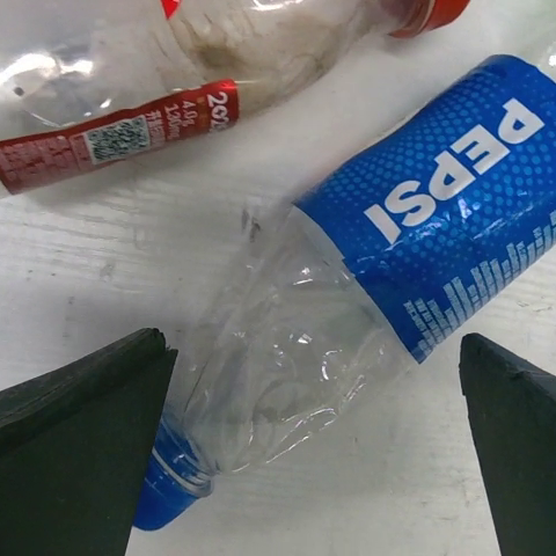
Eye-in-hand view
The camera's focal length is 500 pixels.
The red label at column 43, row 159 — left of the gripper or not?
Yes.
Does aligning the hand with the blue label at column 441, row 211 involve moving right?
Yes.
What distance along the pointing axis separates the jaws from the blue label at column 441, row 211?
12mm.
